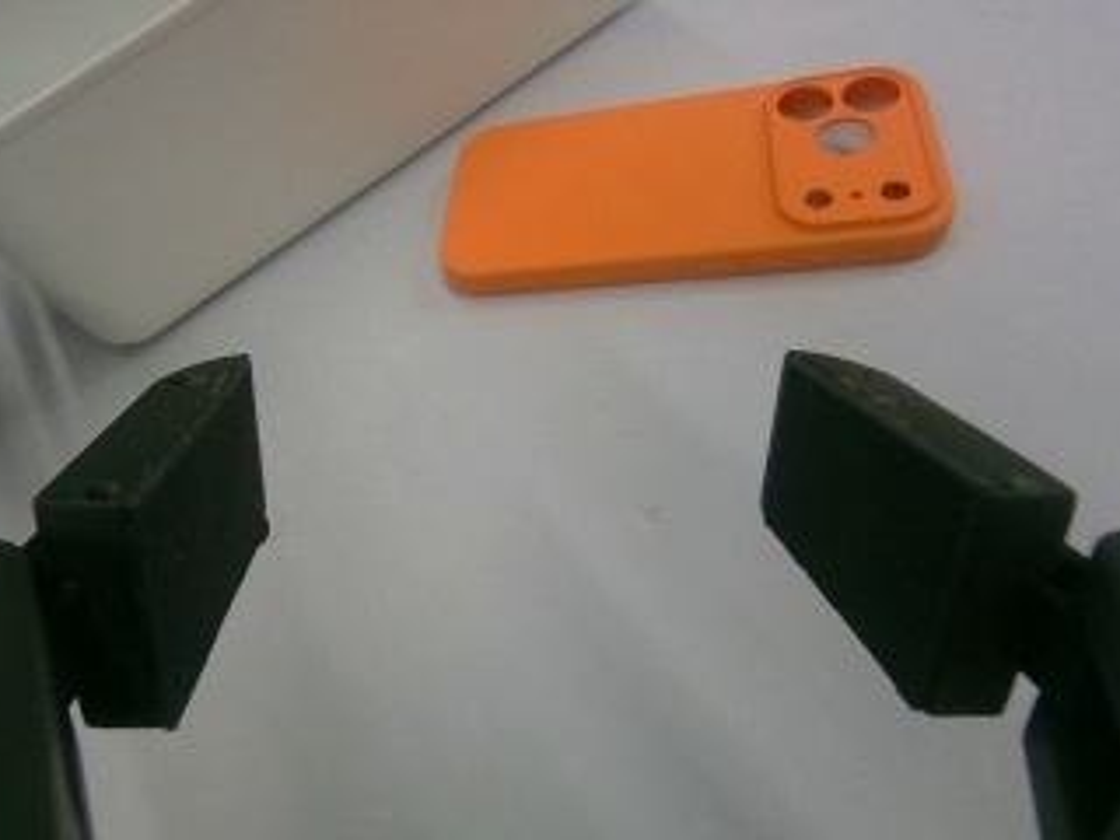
length estimate for the case at pixel <701, 183>: 15 cm
